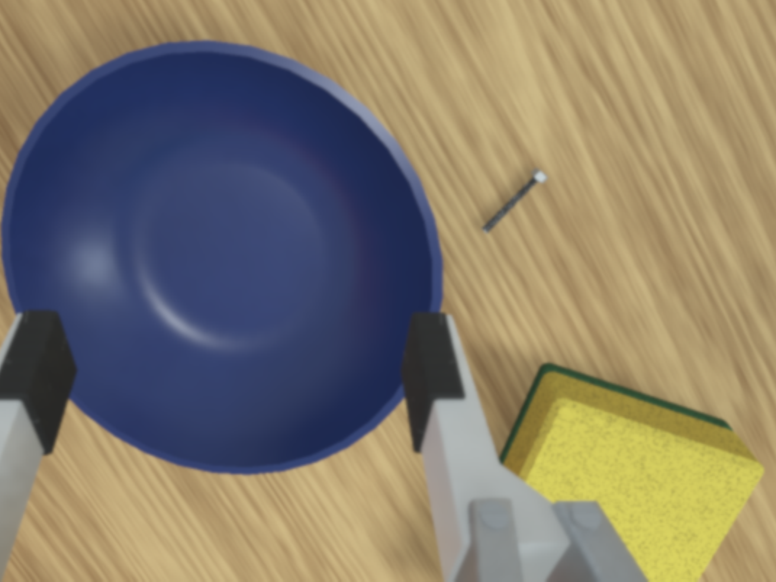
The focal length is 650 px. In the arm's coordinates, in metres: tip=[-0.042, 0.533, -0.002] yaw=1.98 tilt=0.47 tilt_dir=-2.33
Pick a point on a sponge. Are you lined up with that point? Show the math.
Sponge: at (634, 466)
Going straight down, the gripper lands at: (303, 237)
Error right in the picture ≈ 0.109 m
Error up in the picture ≈ -0.059 m
Picture right, in the arm's axes = (cos(yaw), sin(yaw)) = (cos(1.98), sin(1.98)) = (-0.398, 0.917)
Picture up, in the arm's axes = (-sin(yaw), cos(yaw)) = (-0.917, -0.398)
Move = error right × picture right + error up × picture up = 0.109 × (-0.398, 0.917) + (-0.059) × (-0.917, -0.398) = (0.011, 0.123) m
Goal = tip + move = (-0.042, 0.533) + (0.011, 0.123) = (-0.031, 0.656) m
Distance to move = √(0.011² + 0.123²) = 0.123 m
Lined up (within 0.02 m)? 0.123 ≥ 0.02, so no
